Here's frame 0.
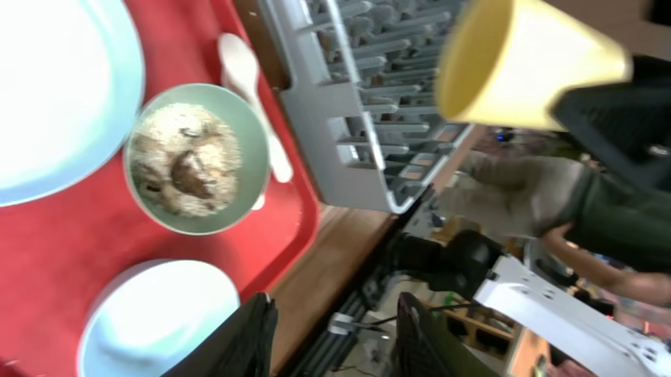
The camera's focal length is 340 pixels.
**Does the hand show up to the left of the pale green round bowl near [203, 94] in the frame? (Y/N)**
N

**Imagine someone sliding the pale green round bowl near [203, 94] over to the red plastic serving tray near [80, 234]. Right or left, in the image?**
left

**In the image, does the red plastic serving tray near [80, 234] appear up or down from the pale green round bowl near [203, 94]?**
down

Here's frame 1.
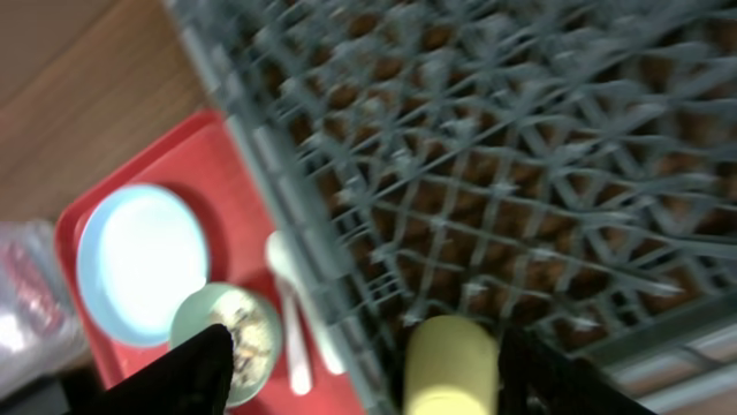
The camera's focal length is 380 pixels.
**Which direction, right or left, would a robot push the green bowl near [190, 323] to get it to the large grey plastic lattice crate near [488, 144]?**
right

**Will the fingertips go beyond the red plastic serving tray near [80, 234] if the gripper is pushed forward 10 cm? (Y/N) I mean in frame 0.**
N

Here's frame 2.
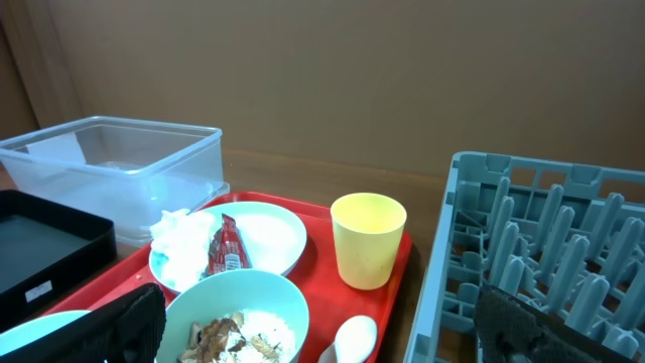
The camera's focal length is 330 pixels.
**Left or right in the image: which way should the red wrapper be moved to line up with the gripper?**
right

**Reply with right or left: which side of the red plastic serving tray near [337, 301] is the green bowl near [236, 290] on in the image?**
left

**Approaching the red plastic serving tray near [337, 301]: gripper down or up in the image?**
down

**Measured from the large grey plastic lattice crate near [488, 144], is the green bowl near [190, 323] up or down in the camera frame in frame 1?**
down

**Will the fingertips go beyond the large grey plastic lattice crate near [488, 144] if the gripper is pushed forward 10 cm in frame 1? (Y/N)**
N

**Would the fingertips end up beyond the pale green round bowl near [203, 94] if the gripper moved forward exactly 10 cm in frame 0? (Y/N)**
N

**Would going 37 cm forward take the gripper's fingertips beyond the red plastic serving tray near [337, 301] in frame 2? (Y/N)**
Y

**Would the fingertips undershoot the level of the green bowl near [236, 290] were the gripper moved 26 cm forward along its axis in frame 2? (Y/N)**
N

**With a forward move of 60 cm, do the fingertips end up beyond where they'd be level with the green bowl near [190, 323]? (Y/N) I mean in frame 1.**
Y

